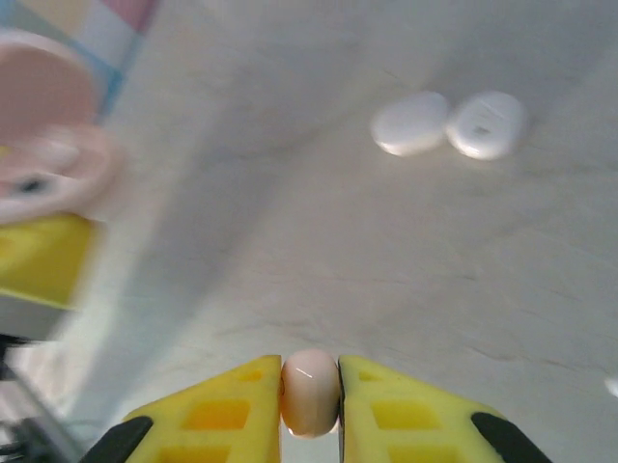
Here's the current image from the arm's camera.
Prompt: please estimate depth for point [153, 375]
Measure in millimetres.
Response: 386 mm

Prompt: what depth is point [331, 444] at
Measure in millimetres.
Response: 269 mm

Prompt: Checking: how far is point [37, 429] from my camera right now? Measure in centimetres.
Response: 45.6 cm

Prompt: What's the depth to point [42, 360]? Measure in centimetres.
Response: 50.5 cm

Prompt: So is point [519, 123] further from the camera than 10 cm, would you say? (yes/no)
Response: Yes

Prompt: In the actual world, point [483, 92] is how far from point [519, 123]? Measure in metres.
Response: 0.053 m

